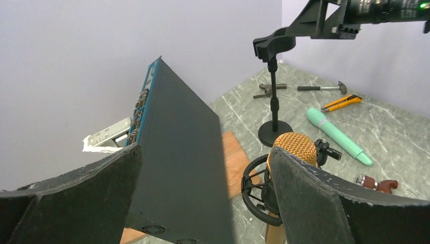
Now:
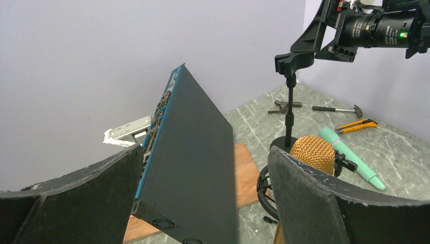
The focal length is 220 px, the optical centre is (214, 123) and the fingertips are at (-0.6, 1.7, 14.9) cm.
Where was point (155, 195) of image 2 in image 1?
[142, 202]
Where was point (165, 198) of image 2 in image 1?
[152, 204]
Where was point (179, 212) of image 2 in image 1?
[169, 215]
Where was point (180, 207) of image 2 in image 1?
[169, 210]
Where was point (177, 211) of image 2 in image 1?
[166, 215]
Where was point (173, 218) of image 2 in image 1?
[163, 223]
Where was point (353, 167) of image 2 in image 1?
[337, 156]
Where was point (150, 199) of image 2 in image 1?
[136, 208]
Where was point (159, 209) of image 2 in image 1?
[146, 217]
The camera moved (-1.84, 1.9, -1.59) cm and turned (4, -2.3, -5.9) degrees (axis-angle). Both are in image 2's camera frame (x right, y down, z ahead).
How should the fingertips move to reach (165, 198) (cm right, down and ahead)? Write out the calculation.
Same point in image 1: (152, 204)
Lens distortion: small
Corrected for the turn = (152, 204) rotated by (-4, 2.3, 5.9) degrees = (151, 214)
Shift in y = 214 - 198 = 16 px
Pixels from centre = 214 - 123 = 91 px
Depth = (focal length × move down - pixels from centre × move ahead) / shift = (220 × 1.9 - 91 × (-1.59)) / 16 = (418 - (-144.69)) / 16 = 562.69 / 16 = 35.2 cm
Right of the camera = (x - centre x) × depth / focal length = (165 - 214) × 35.2 / 220 = -7.8 cm
Down from the camera = (y - centre y) × depth / focal length = (198 - 123) × 35.2 / 220 = 12.0 cm
Offset = (right, down, depth) - fingertips = (-7.8, 12.0, 35.2) - (-0.6, 1.7, 14.9) = (-7.2, 10.3, 20.3) cm
If I closed now, would that point be between the fingertips? no
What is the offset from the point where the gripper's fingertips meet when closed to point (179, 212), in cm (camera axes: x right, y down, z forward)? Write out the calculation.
Same point in image 1: (169, 215)
Lens distortion: small
Corrected for the turn = (169, 215) rotated by (-4, 2.3, 5.9) degrees = (167, 228)
Shift in y = 228 - 212 = 16 px
Pixels from centre = 228 - 123 = 105 px
Depth = (focal length × move down - pixels from centre × move ahead) / shift = (220 × 1.9 - 105 × (-1.59)) / 16 = (418 - (-166.95)) / 16 = 584.95 / 16 = 36.6 cm
Right of the camera = (x - centre x) × depth / focal length = (179 - 214) × 36.6 / 220 = -5.8 cm
Down from the camera = (y - centre y) × depth / focal length = (212 - 123) × 36.6 / 220 = 14.8 cm
Offset = (right, down, depth) - fingertips = (-5.8, 14.8, 36.6) - (-0.6, 1.7, 14.9) = (-5.2, 13.1, 21.7) cm
If I closed now, would that point be between the fingertips? no
